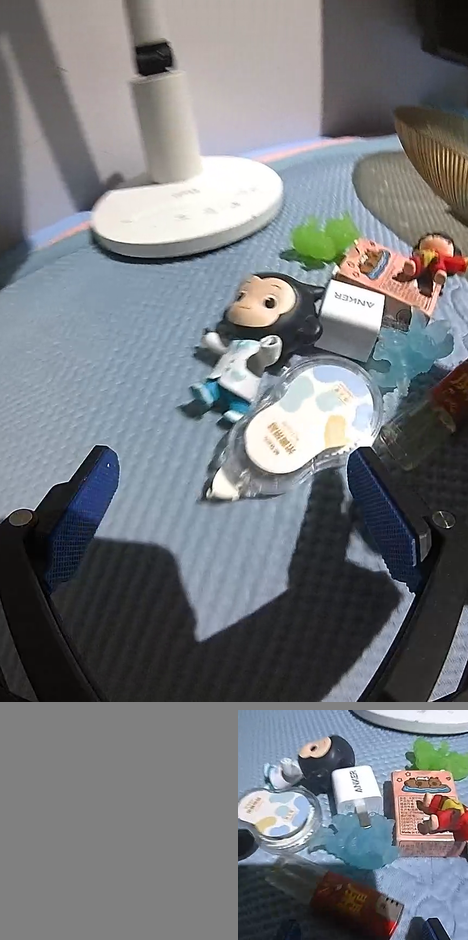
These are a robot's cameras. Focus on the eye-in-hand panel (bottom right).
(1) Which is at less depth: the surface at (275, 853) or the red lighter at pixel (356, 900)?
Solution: Of the two, the surface at (275, 853) and the red lighter at pixel (356, 900), the one nearest the camera is the red lighter at pixel (356, 900).
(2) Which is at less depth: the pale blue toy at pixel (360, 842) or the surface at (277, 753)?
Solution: Of the two, the pale blue toy at pixel (360, 842) and the surface at (277, 753), the one nearest the camera is the pale blue toy at pixel (360, 842).
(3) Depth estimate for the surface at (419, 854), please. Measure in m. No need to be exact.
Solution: Looking through the camera, the surface at (419, 854) is about 0.14m away.
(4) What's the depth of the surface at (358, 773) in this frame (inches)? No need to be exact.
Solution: Along the camera's viewing axis, the surface at (358, 773) is 6in out.
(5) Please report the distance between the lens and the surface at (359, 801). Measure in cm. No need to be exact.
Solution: The surface at (359, 801) lies at roughly 14cm from the camera.
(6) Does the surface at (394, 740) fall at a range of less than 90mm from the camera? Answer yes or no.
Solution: no
